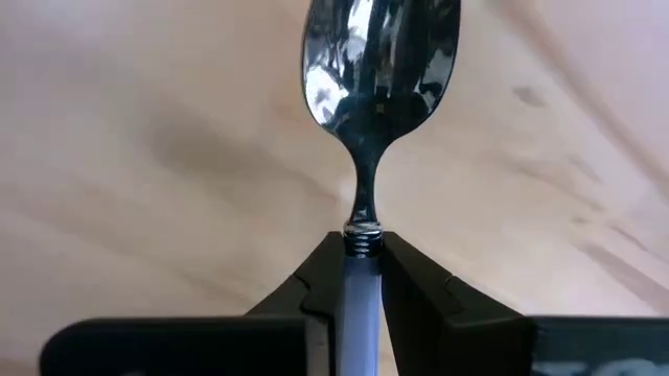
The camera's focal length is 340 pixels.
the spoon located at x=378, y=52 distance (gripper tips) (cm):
6
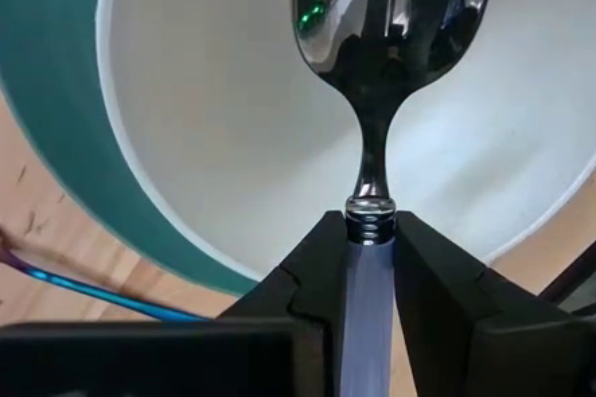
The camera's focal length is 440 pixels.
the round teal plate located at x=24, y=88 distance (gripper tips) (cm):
13
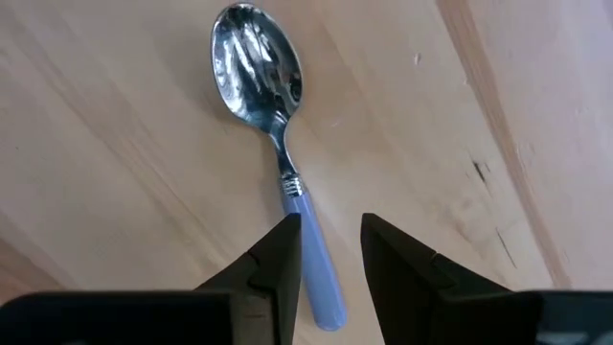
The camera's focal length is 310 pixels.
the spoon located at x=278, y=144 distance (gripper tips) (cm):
5
